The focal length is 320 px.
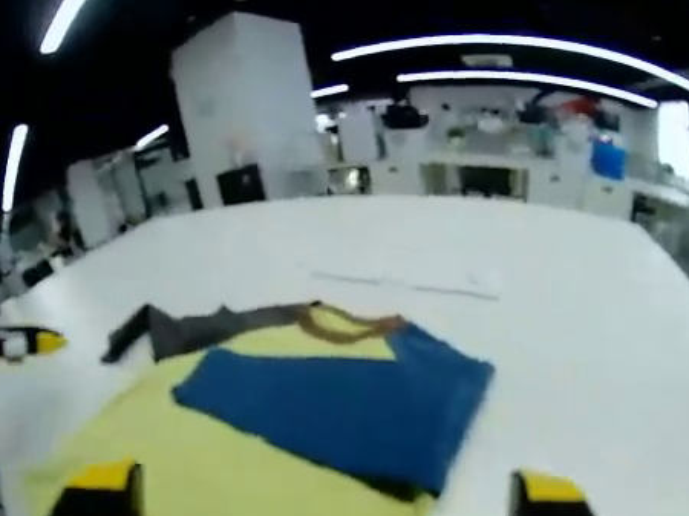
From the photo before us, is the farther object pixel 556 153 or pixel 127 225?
pixel 127 225

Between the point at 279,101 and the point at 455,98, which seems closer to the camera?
the point at 279,101

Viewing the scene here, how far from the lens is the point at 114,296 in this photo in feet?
2.055

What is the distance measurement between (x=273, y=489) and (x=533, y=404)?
21.9 centimetres

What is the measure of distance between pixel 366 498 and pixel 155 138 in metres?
5.529

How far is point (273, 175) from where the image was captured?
2.860 m

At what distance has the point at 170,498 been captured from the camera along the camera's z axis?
0.171 m

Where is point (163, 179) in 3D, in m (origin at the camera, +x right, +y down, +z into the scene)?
(-2.879, -1.399, 4.571)

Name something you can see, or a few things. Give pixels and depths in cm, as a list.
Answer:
- strip (453,291): 40.4 cm
- grey sleeve (192,328): 41.6 cm
- blue panel (337,401): 25.7 cm

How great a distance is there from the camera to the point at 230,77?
99.58 inches

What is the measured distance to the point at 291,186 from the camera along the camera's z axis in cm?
297.1

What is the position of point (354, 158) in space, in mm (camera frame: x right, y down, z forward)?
(88, -801, 2501)

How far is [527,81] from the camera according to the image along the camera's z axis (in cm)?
443.8

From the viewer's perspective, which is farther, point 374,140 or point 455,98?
point 455,98

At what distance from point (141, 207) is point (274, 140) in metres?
3.274

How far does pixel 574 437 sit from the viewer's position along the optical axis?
0.571 ft

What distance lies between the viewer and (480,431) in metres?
0.205

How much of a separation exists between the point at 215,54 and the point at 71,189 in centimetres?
329.2
